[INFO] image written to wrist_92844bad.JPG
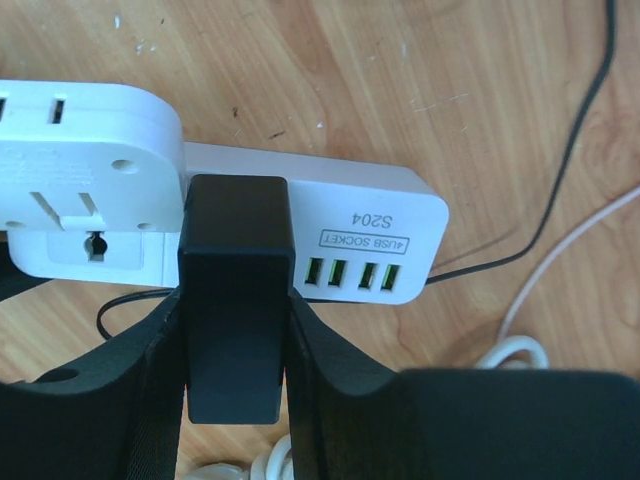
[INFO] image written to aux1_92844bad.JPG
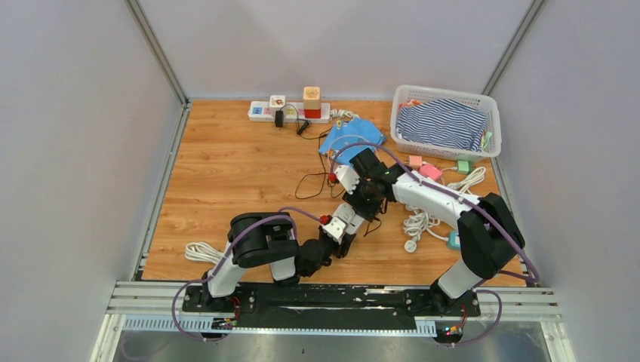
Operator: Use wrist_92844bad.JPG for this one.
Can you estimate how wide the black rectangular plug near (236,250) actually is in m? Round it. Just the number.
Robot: 0.03
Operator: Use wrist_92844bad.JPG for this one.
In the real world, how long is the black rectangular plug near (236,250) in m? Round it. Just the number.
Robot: 0.08
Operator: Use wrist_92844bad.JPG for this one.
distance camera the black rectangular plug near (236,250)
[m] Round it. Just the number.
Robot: 0.11
